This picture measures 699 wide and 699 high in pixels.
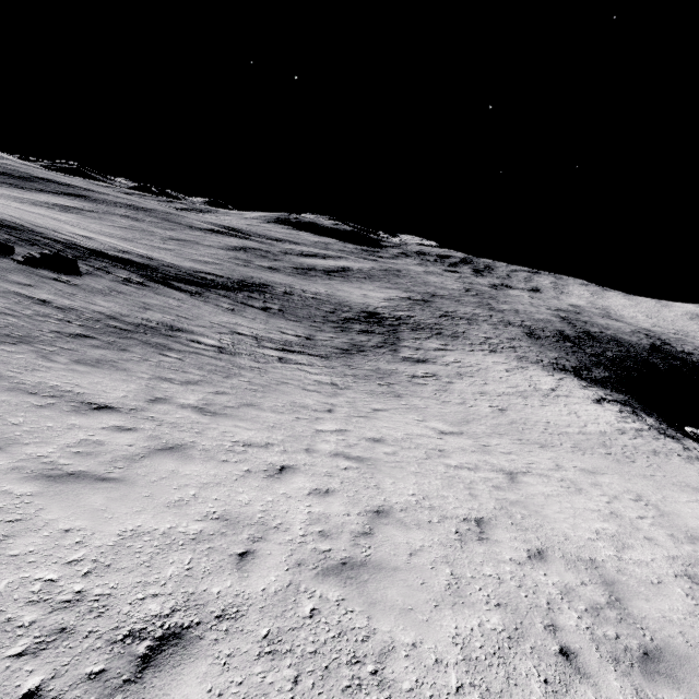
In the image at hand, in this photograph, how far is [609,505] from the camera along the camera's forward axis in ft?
32.0

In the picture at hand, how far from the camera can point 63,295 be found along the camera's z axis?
15672mm

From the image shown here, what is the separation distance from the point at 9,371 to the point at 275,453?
5.99 meters

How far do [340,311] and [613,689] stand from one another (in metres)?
34.9

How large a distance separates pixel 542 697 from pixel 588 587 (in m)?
3.02

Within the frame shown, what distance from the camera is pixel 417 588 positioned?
4.73 meters

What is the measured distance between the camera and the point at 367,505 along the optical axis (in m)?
6.65

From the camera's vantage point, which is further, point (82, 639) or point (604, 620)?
point (604, 620)

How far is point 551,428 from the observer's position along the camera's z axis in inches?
685

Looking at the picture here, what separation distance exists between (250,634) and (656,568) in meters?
8.00

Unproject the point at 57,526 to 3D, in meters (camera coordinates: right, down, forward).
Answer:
(-3.38, 2.05, 4.04)

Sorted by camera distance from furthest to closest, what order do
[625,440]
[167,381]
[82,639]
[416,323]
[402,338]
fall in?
[416,323]
[402,338]
[625,440]
[167,381]
[82,639]

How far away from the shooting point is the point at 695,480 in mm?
13297

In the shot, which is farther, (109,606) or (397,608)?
(397,608)

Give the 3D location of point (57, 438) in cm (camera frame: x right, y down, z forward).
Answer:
(-491, 150, 587)

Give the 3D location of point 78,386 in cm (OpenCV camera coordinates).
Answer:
(-629, 85, 810)

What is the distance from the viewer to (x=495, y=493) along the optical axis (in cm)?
895

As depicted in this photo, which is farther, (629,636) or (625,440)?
(625,440)

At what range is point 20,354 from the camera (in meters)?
8.62

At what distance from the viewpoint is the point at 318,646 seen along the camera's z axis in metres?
3.51

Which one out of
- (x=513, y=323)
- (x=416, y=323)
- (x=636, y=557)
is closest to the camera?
(x=636, y=557)

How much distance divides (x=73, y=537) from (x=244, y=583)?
1.99 metres

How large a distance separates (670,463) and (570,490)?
28.2ft
